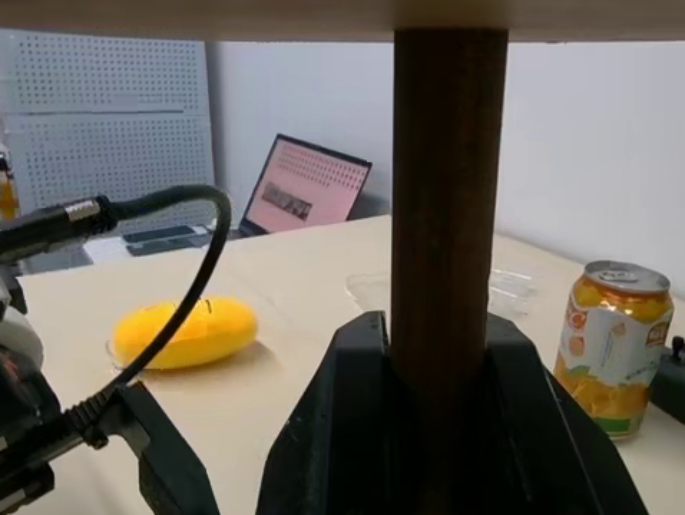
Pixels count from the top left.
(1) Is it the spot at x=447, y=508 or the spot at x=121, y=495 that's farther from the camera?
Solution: spot at x=121, y=495
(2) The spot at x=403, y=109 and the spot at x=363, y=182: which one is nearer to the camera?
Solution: spot at x=403, y=109
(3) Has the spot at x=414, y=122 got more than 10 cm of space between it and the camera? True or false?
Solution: False
